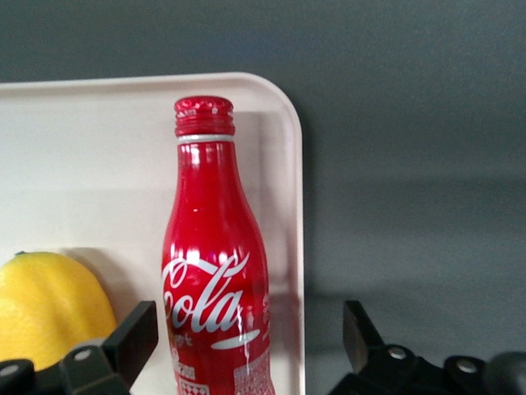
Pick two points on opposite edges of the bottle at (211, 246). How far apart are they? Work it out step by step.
True size ~ 4.7 cm
Endpoints: (163, 249), (263, 244)
Size in the image = sqrt((263 - 163)**2 + (249 - 244)**2) = 100 px
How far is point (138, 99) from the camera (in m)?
0.186
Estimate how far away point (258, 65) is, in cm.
18.1
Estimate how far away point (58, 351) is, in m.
0.148
